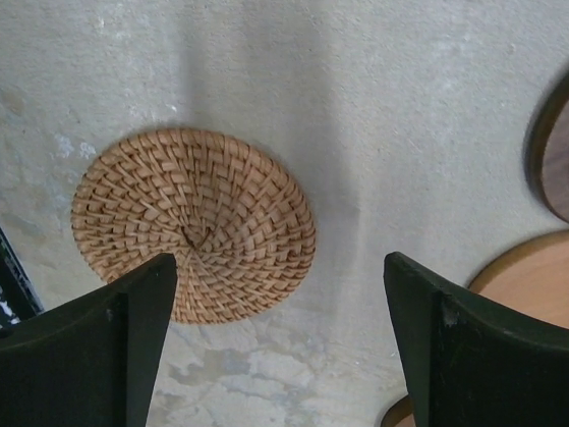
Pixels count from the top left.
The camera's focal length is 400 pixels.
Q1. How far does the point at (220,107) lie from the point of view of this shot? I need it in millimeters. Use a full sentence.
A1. In camera coordinates, the point at (220,107) has a depth of 137 mm.

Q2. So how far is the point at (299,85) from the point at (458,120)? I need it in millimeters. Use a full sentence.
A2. A straight line from the point at (299,85) to the point at (458,120) would be 59 mm long.

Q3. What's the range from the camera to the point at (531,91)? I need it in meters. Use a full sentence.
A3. The z-distance from the camera to the point at (531,91) is 0.137 m.

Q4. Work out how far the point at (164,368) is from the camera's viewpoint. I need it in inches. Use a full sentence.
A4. The z-distance from the camera to the point at (164,368) is 8.8 in.

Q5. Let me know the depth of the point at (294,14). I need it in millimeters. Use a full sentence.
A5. The point at (294,14) lies at roughly 121 mm from the camera.

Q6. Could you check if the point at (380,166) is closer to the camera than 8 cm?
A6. no

